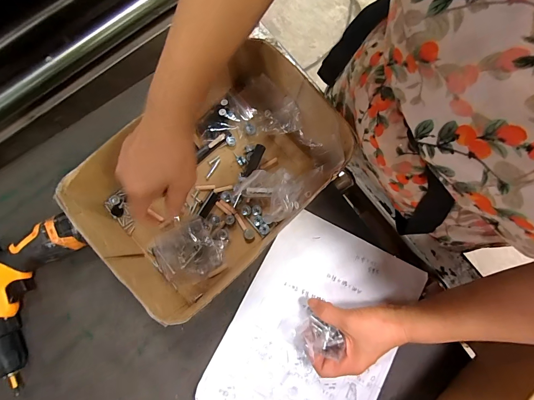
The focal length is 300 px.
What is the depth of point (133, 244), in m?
0.34
